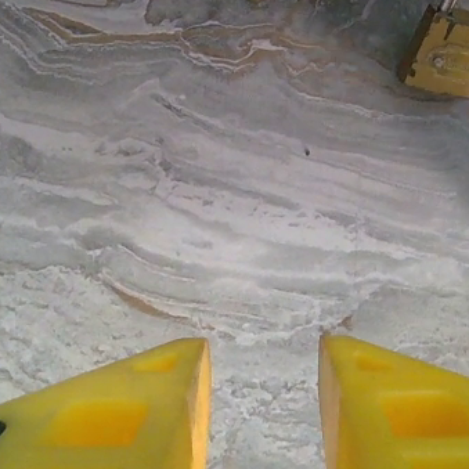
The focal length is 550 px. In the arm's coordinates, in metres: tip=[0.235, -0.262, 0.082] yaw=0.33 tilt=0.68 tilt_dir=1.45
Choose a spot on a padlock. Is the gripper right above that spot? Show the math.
Padlock: pixel (455, 53)
Where the gripper would land: (186, 319)
Offset right in the image ≈ 0.079 m
Offset up in the image ≈ 0.081 m
Image right, in the arm's axes = (cos(yaw), sin(yaw)) = (cos(0.33), sin(0.33)) = (0.946, 0.324)
Image up, in the arm's axes = (-sin(yaw), cos(yaw)) = (-0.324, 0.946)
Move = offset right × image right + offset up × image up = 0.079 × (0.946, 0.324) + 0.081 × (-0.324, 0.946) = (0.048, 0.102) m
New position = tip + move = (0.235, -0.262) + (0.048, 0.102) = (0.283, -0.160) m
Distance to move = √(0.048² + 0.102²) = 0.113 m
Lined up (within 0.02 m)? 0.113 ≥ 0.02, so no
